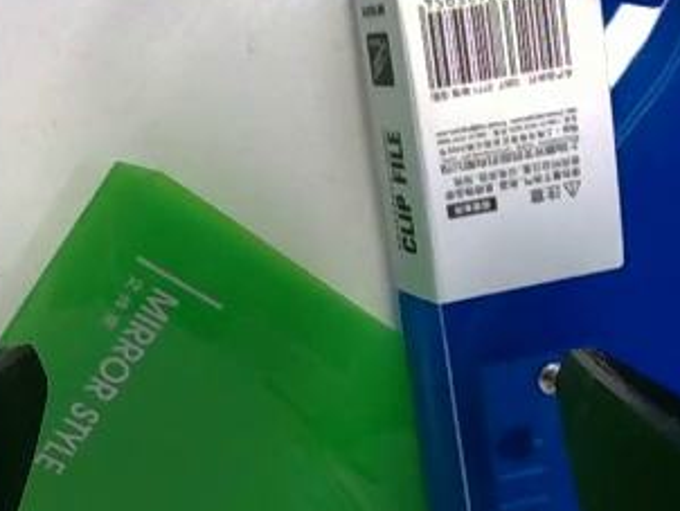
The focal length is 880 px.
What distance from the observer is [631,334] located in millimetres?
198

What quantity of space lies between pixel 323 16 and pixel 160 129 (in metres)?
0.04

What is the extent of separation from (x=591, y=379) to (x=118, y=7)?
125 millimetres

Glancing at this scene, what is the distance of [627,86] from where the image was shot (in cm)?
18.3

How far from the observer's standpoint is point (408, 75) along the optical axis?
175 millimetres

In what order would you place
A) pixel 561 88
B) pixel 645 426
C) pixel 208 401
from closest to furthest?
pixel 645 426, pixel 561 88, pixel 208 401

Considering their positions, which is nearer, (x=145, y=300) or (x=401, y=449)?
(x=145, y=300)

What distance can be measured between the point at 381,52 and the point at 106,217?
0.07 metres

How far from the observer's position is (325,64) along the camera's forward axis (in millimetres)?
195

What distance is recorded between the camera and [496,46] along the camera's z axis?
17.7cm

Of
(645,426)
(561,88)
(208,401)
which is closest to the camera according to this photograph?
(645,426)

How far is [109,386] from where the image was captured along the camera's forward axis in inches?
7.85

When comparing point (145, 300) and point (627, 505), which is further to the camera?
point (145, 300)

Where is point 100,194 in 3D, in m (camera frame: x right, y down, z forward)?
(-0.051, -0.013, 0.187)

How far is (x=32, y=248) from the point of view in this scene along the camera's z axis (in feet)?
0.66

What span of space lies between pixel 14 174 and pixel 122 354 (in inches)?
1.85

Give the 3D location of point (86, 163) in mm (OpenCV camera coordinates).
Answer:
(-57, -21, 197)

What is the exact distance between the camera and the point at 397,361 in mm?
210

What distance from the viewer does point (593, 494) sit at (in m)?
0.13

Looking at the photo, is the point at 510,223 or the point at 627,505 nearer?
the point at 627,505

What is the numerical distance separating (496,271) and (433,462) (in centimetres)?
5.2

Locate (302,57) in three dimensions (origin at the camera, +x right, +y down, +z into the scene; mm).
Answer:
(-8, -44, 194)

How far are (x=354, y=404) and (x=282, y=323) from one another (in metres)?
0.03
